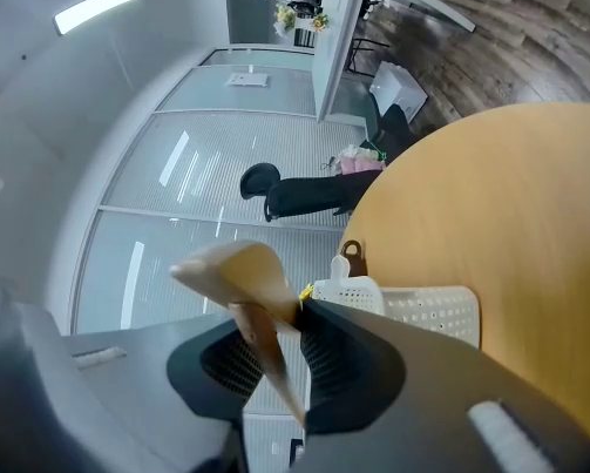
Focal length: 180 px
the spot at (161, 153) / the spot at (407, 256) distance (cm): 161.1
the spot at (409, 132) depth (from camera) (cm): 60.4
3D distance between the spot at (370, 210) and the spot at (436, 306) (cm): 30.9
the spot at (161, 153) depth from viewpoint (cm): 107.5
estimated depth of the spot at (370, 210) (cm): 40.2
